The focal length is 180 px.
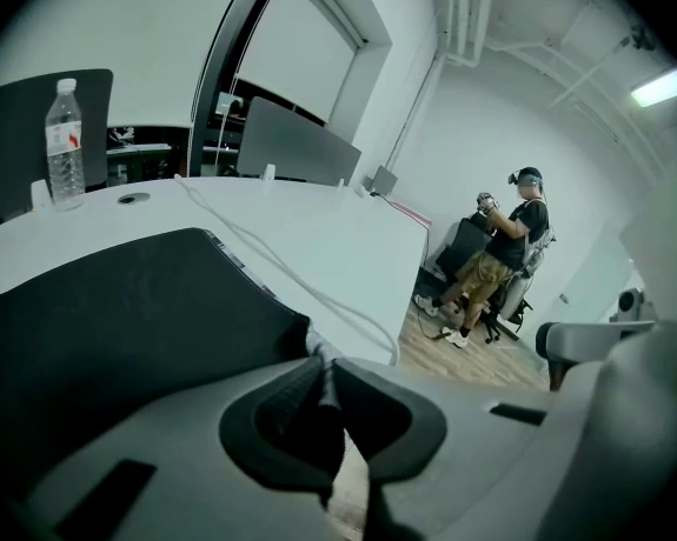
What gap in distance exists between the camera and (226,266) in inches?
7.19

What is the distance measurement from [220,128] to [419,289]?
93.73 inches

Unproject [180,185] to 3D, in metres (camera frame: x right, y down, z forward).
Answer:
(-0.367, -0.205, 0.308)

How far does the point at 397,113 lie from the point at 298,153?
141.3 centimetres

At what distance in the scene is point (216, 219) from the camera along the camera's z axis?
25.4cm

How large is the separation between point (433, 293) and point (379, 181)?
161.3 centimetres

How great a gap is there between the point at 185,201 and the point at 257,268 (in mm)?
239

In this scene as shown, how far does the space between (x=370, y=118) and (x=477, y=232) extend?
167.8 centimetres

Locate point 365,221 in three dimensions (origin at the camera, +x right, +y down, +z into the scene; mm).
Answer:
(89, -160, 570)

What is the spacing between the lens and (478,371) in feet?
4.51

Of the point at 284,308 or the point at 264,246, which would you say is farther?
the point at 264,246

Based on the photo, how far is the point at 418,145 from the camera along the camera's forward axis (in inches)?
74.80

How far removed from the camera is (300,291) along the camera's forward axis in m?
0.20

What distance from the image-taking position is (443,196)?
6.724ft

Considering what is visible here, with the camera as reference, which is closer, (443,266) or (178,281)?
(178,281)

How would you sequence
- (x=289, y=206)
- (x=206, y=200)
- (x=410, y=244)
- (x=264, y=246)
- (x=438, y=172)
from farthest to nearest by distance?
(x=438, y=172) > (x=410, y=244) > (x=289, y=206) > (x=206, y=200) > (x=264, y=246)

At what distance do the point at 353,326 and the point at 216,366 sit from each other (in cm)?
14.0

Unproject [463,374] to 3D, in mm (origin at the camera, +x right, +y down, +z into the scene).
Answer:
(1125, 921, 1287)

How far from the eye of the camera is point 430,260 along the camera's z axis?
2437 mm

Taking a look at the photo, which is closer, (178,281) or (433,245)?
(178,281)

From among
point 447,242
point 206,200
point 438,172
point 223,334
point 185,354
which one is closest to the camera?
point 185,354

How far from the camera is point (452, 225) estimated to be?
2135 millimetres

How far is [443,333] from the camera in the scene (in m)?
1.62
